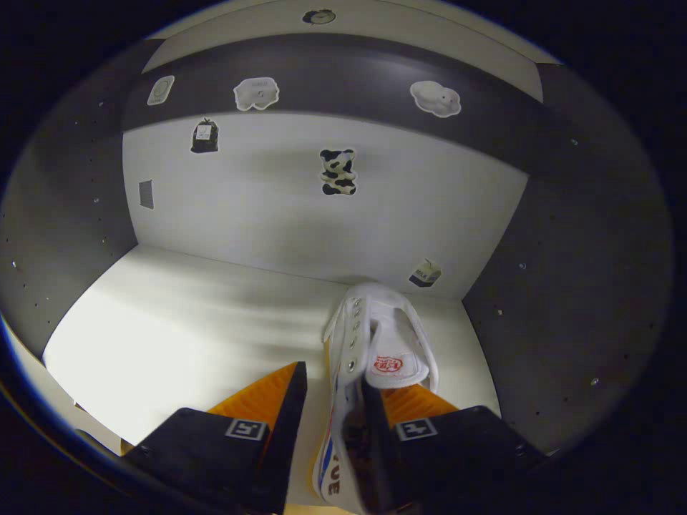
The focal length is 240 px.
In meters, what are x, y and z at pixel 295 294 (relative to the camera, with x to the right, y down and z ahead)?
(-0.052, 0.046, 0.243)

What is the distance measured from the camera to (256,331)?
0.19 m

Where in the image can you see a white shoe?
(378, 343)

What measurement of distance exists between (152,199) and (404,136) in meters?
0.31

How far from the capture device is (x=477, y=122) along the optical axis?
157 millimetres

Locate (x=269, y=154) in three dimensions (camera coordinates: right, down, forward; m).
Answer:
(-0.070, -0.113, 0.192)

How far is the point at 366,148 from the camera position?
0.19 metres

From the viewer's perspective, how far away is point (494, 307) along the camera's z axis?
0.21 meters

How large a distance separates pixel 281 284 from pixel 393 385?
0.18 m

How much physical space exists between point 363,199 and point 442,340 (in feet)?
0.60

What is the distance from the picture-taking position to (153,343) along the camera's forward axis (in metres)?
0.14

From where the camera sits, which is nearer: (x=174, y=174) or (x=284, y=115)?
(x=284, y=115)

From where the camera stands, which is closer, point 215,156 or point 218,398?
point 218,398

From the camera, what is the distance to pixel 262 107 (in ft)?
0.54

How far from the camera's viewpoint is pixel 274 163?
198 mm

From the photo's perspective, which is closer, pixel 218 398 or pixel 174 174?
pixel 218 398

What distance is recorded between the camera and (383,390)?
107mm

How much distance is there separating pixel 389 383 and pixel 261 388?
0.241 ft
